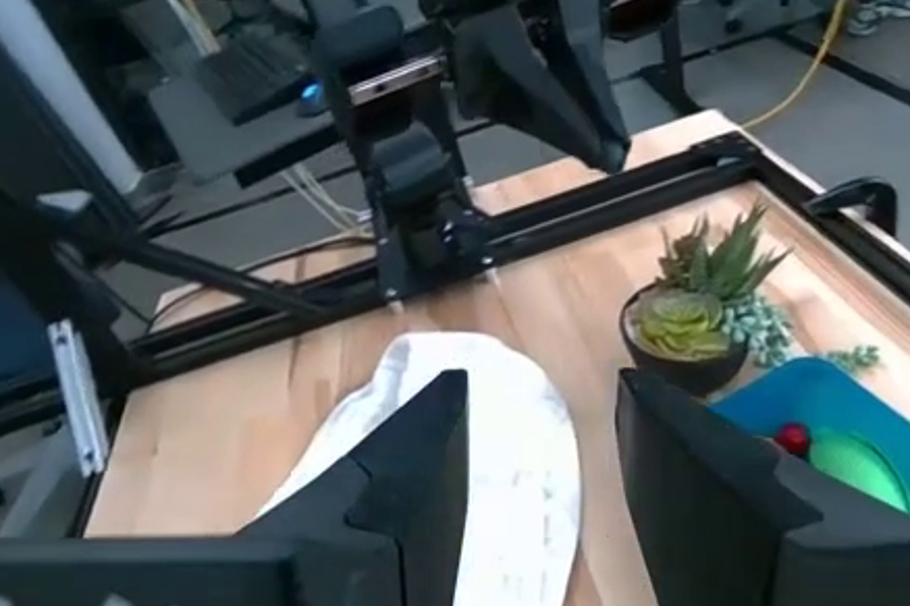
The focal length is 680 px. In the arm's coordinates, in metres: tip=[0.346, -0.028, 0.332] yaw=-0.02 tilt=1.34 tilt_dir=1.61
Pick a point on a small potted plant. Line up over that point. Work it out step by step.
Small potted plant: pixel (692, 314)
Spot straight below the gripper: below the image
Gap right in the image ~ 0.080 m
Gap up in the image ~ 0.317 m
Image right, in the arm's axes = (cos(yaw), sin(yaw)) = (cos(-0.02), sin(-0.02)) = (1.000, -0.020)
Image up, in the arm's axes = (-sin(yaw), cos(yaw)) = (0.020, 1.000)
Move = gap right * image right + gap up * image up = 0.080 * (1.000, -0.020) + 0.317 * (0.020, 1.000) = (0.086, 0.315) m
Target = tip + move = (0.346, -0.028) + (0.086, 0.315) = (0.432, 0.287) m
Distance to move = sqrt(0.086**2 + 0.315**2) = 0.327 m
Lined up before the move (within 0.02 m)? 0.327 >= 0.02, so no
